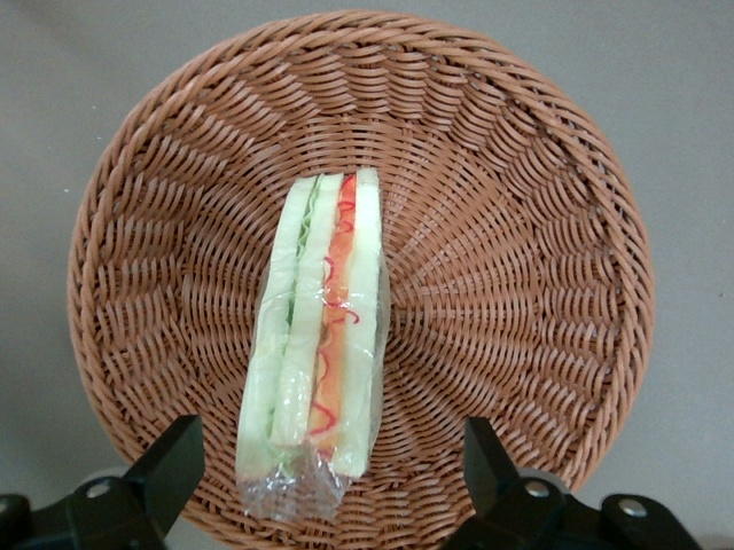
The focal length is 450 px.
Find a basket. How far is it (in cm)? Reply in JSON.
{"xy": [515, 229], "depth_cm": 25.1}
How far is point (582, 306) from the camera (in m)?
0.235
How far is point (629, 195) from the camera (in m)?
0.203
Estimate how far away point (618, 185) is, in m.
0.203
